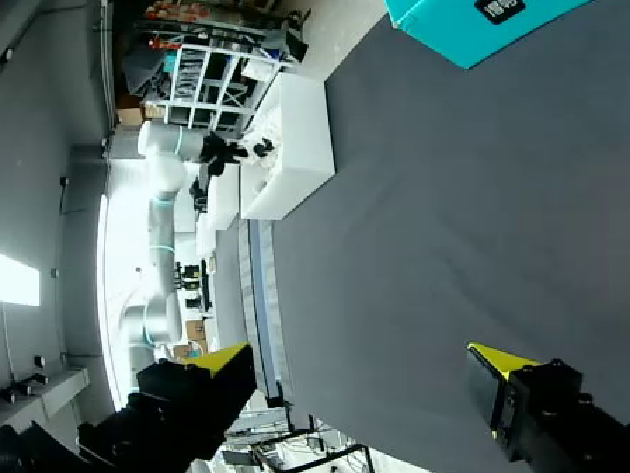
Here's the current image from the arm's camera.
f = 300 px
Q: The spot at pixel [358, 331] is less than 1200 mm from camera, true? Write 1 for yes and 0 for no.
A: 1
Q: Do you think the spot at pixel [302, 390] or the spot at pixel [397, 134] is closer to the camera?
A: the spot at pixel [397, 134]
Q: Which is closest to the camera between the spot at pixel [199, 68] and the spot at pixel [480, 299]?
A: the spot at pixel [480, 299]
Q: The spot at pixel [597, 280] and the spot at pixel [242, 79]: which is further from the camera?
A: the spot at pixel [242, 79]
